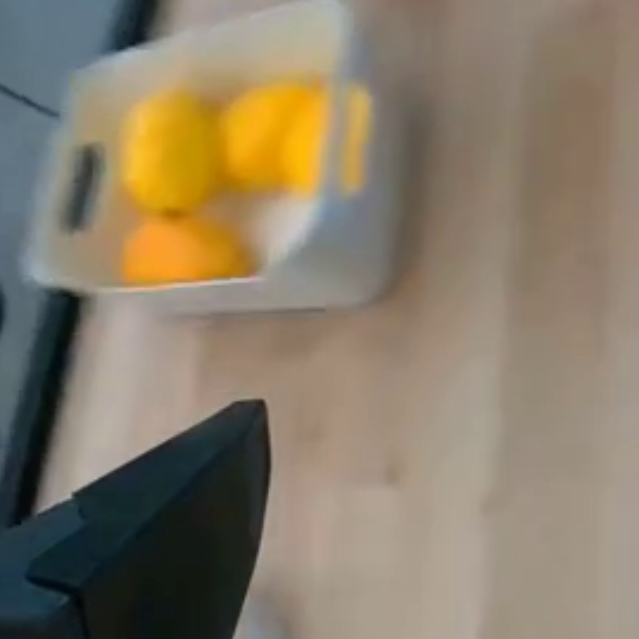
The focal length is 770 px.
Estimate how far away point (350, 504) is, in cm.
37.0
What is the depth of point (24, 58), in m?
2.301
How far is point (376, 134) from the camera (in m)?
0.382
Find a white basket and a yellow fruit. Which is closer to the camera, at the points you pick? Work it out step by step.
White basket: at (324, 243), depth ≈ 34.5 cm
Yellow fruit: at (172, 150), depth ≈ 40.6 cm
Compare the depths: 34.5 < 40.6
Answer: white basket
